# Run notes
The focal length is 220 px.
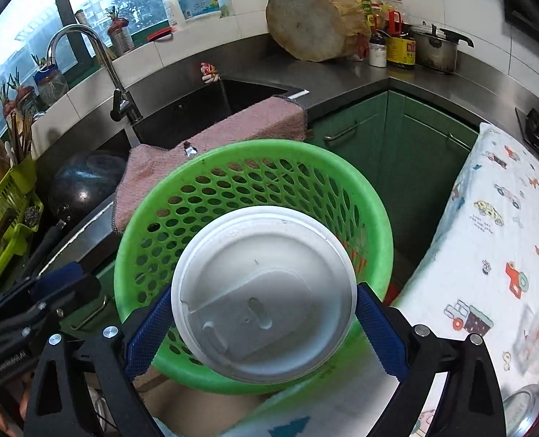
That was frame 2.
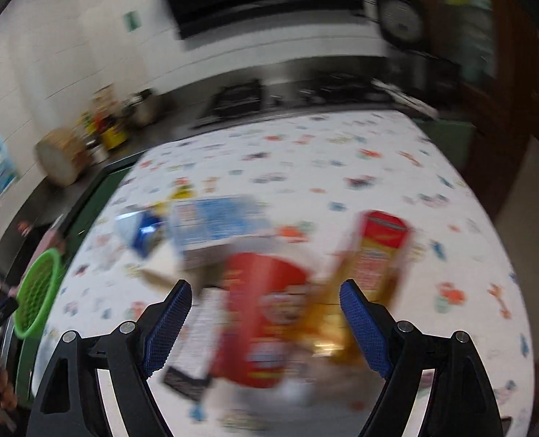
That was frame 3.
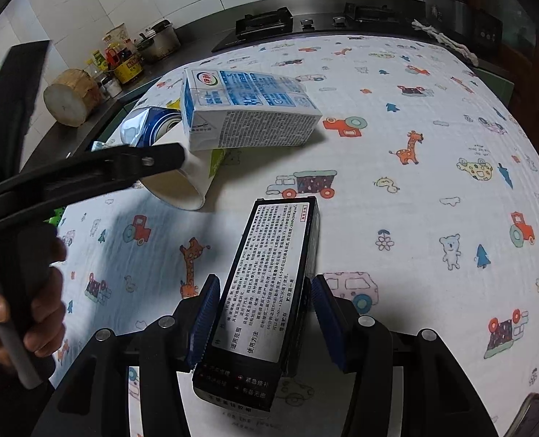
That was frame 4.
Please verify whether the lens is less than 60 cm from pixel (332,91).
yep
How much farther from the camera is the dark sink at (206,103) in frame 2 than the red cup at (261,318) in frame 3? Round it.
49 cm
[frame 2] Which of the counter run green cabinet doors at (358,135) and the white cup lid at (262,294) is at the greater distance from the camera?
the counter run green cabinet doors
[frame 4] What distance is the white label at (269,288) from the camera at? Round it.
11 cm
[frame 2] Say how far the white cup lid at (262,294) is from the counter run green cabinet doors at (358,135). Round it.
58 cm
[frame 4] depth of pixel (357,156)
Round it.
18 cm
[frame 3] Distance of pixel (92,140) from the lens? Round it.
77 cm
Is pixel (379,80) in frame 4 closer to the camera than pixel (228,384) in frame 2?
nope
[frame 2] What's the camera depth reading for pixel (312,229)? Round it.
10 cm
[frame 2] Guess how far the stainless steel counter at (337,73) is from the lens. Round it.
50 cm
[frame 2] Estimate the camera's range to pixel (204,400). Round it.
63 cm
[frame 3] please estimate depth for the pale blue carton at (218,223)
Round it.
22 cm
